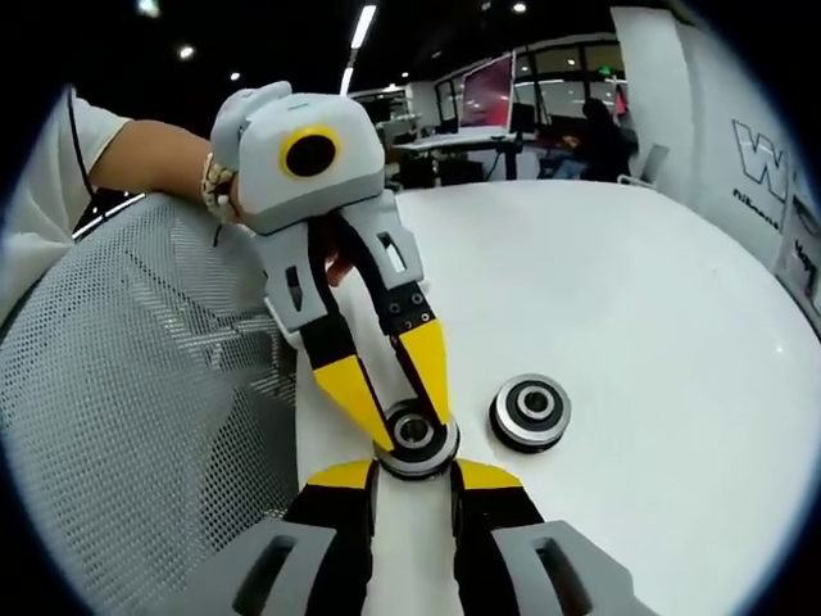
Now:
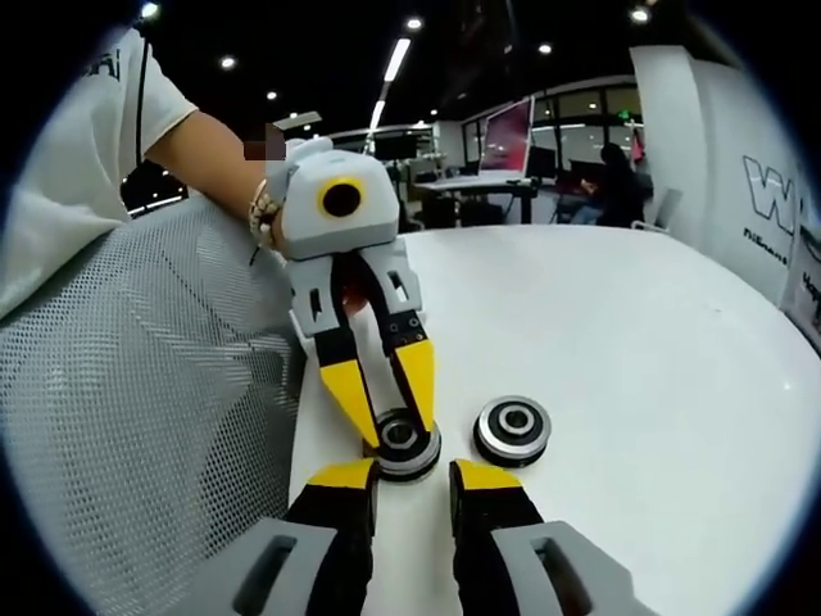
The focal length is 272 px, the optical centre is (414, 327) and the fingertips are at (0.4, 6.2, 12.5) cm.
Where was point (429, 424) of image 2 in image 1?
[444, 416]
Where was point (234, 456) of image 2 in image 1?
[236, 459]
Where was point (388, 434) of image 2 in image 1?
[401, 432]
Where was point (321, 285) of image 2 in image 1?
[298, 261]
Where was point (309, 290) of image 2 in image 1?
[285, 270]
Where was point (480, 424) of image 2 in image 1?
[497, 408]
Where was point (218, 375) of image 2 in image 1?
[206, 372]
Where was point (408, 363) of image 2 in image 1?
[415, 351]
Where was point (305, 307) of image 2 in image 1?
[283, 292]
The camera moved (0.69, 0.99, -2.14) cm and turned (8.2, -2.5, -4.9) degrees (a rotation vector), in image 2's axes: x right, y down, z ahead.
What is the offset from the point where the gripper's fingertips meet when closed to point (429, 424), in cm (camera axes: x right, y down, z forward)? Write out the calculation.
Match in image 1: (444, 416)
Lens distortion: small
With the camera's turn undone = (444, 416) rotated by (-8.2, 2.5, 4.9) degrees = (448, 465)
Parallax in y = 465 − 424 = 41 px
Pixels from centre = 465 − 327 = 138 px
Depth = (focal length × move down − pixels from centre × move ahead) ÷ parallax = (272 × 0.99 − 138 × (-2.14)) ÷ 41 = (269.28 − (-295.32)) ÷ 41 = 564.6 ÷ 41 = 13.8 cm
Right of the camera ≈ 0.8 cm
Down from the camera ≈ 5.1 cm
From the fingertips = (right, down, depth) − fingertips = (0.8, 5.1, 13.8) − (0.4, 6.2, 12.5) = (0.4, -1.1, 1.3) cm
Would closing now pinch that exact spot? maybe
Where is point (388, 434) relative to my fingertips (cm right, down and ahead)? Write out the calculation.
Match in image 1: (401, 432)
Lens distortion: small
With the camera's turn undone = (401, 432) rotated by (-8.2, 2.5, 4.9) degrees = (401, 478)
Parallax in y = 478 − 434 = 44 px
Pixels from centre = 478 − 327 = 151 px
Depth = (focal length × move down − pixels from centre × move ahead) ÷ parallax = (272 × 0.99 − 151 × (-2.14)) ÷ 44 = (269.28 − (-323.14)) ÷ 44 = 592.42 ÷ 44 = 13.5 cm
Right of the camera ≈ -1.4 cm
Down from the camera ≈ 5.6 cm
From the fingertips = (right, down, depth) − fingertips = (-1.4, 5.6, 13.5) − (0.4, 6.2, 12.5) = (-1.8, -0.6, 1.0) cm
Would closing now pinch that exact spot? maybe
